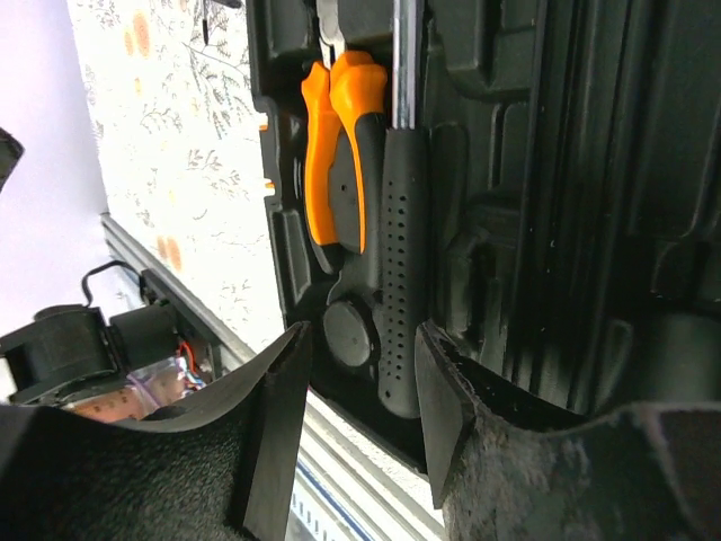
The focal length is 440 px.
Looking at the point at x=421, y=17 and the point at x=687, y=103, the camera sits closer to the point at x=687, y=103.
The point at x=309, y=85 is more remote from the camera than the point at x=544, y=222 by 66 millimeters.
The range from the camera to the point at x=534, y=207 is 117 millimeters.
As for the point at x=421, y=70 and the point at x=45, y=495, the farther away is the point at x=421, y=70.
